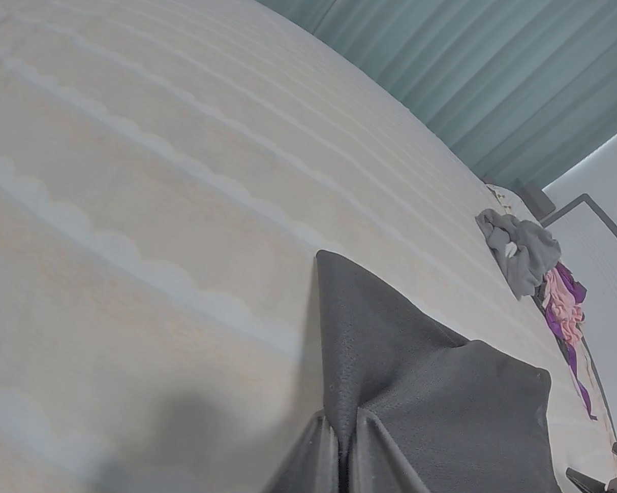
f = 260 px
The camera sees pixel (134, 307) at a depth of 9.7 centimeters.
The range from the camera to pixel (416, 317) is 16.6 centimeters.
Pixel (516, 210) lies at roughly 100.4 centimeters from the camera.
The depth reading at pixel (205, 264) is 12.6 centimeters.
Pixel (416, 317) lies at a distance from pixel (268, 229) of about 11.4 centimeters.
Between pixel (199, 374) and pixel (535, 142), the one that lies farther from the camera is pixel (535, 142).
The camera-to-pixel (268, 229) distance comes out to 16.3 centimeters.
